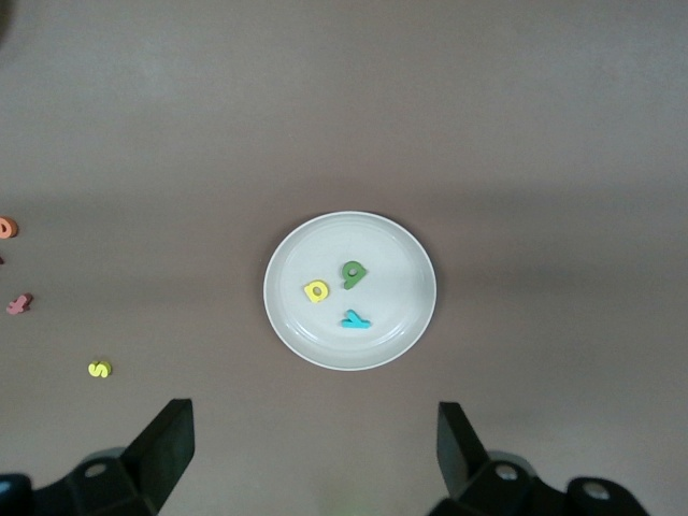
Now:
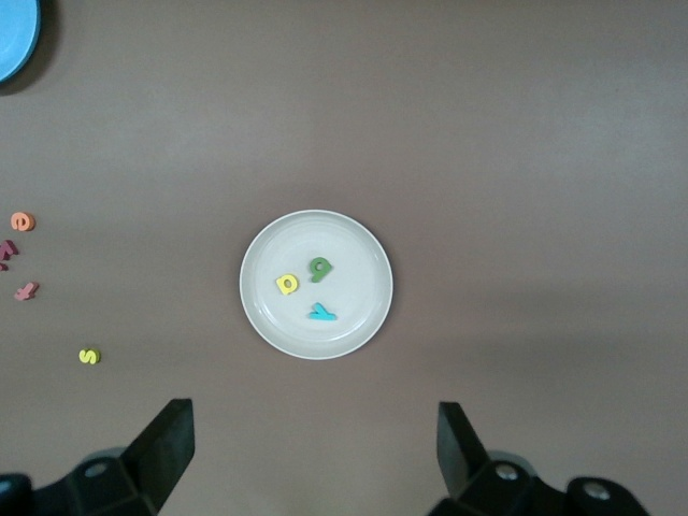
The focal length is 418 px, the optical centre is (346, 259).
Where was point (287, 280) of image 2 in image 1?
[316, 287]
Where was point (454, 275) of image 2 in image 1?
[502, 277]
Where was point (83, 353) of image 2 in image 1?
[92, 366]
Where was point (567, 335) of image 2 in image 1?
[619, 336]
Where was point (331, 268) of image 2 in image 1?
[365, 272]
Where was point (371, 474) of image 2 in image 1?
[405, 473]
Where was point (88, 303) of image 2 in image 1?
[92, 315]
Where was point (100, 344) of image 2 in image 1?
[110, 356]
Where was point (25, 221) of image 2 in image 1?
[5, 228]
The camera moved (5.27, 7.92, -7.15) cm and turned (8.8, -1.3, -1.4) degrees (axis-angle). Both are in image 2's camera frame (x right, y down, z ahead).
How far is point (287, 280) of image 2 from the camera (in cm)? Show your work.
Match in image 1: (316, 287)
Lens distortion: small
Without the rotation = (316, 287) rotated by (-8.8, 1.3, 1.4) degrees = (323, 352)
Disparity in y = 352 - 280 = 72 px
Pixels from centre = 352 - 259 = 93 px
Depth = (focal length · move down - pixels from centre · move ahead) / disparity = (418 · 7.92 - 93 · (-7.15)) / 72 = (3310.56 - (-664.95)) / 72 = 3975.51 / 72 = 55.2 cm
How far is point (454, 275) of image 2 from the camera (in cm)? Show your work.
Match in image 1: (502, 277)
Lens distortion: small
Without the rotation = (502, 277) rotated by (-8.8, 1.3, 1.4) degrees = (515, 347)
Disparity in y = 347 - 275 = 72 px
Pixels from centre = 347 - 259 = 88 px
Depth = (focal length · move down - pixels from centre · move ahead) / disparity = (418 · 7.92 - 88 · (-7.15)) / 72 = (3310.56 - (-629.2)) / 72 = 3939.76 / 72 = 54.7 cm
